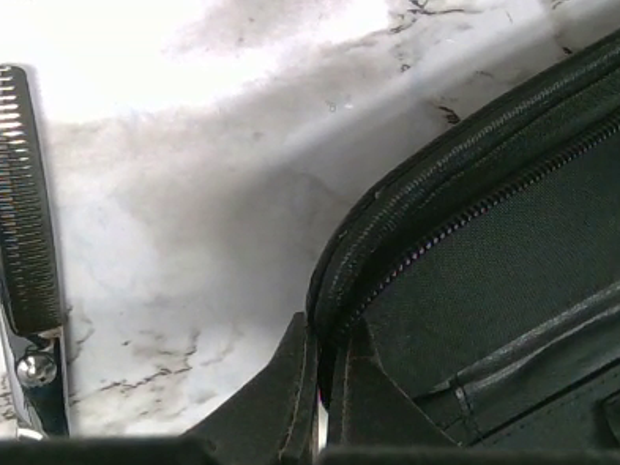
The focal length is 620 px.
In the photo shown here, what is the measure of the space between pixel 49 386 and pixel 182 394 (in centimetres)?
3.4

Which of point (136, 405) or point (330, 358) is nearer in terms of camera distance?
point (330, 358)

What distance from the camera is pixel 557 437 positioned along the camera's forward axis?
0.214 meters

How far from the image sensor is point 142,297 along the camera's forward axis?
6.32 inches

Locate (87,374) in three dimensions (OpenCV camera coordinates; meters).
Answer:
(-0.057, 0.037, 0.164)

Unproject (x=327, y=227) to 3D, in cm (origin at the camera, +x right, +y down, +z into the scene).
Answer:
(0.5, -0.1, 16.7)

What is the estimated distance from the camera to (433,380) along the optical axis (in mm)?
193

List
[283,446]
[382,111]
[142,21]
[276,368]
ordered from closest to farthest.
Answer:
1. [283,446]
2. [276,368]
3. [142,21]
4. [382,111]

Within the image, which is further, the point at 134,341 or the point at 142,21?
the point at 134,341

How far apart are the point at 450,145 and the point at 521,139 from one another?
0.016 meters

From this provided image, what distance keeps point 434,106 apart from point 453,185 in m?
0.045

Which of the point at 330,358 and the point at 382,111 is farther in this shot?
the point at 382,111

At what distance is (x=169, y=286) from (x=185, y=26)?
0.208 feet

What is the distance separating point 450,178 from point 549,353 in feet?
0.350

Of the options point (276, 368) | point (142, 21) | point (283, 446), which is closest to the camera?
point (283, 446)

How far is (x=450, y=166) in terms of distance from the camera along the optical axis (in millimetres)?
124

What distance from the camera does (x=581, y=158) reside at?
17.8 cm

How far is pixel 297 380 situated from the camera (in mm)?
101

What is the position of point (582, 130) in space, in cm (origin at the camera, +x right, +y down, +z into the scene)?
(6.0, -2.3, 13.2)

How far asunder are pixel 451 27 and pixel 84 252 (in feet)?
0.352

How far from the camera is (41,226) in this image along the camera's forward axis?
145 mm

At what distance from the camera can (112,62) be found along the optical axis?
0.141 meters

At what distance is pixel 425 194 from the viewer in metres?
0.122
